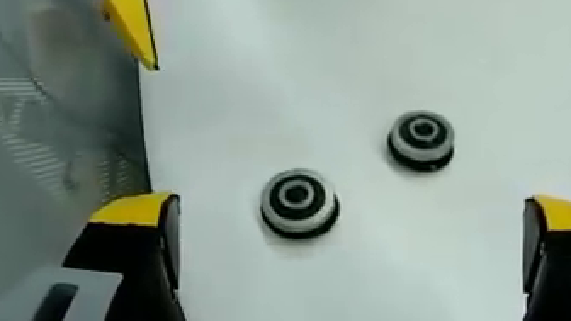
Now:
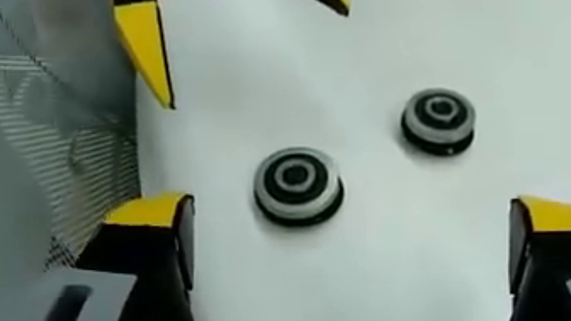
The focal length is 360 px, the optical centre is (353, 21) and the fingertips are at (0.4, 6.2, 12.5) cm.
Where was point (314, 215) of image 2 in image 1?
[314, 229]
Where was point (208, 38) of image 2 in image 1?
[197, 58]
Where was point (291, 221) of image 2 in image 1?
[293, 234]
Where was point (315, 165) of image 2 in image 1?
[313, 185]
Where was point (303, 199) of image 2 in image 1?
[304, 215]
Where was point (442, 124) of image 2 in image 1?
[425, 144]
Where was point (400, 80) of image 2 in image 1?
[385, 101]
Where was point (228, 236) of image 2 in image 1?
[238, 250]
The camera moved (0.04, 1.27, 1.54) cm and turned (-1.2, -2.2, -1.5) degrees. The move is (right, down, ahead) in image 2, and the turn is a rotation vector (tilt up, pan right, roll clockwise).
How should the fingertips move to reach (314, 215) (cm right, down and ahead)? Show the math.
Match in image 1: (314, 229)
Lens distortion: too large to triangulate
Depth by eye ~ 14.8 cm
Right of the camera ~ -1.8 cm
Down from the camera ~ 9.0 cm
From the fingertips = (right, down, depth) - fingertips = (-1.8, 9.0, 14.8) - (0.4, 6.2, 12.5) = (-2.2, 2.8, 2.3) cm
Is that point where the fingertips would close? no
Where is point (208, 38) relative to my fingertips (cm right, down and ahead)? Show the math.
Match in image 1: (197, 58)
Lens distortion: too large to triangulate
Depth by eye ~ 30.2 cm
Right of the camera ~ -12.9 cm
Down from the camera ~ 1.5 cm
From the fingertips = (right, down, depth) - fingertips = (-12.9, 1.5, 30.2) - (0.4, 6.2, 12.5) = (-13.3, -4.7, 17.7) cm
Is that point where the fingertips would close? no
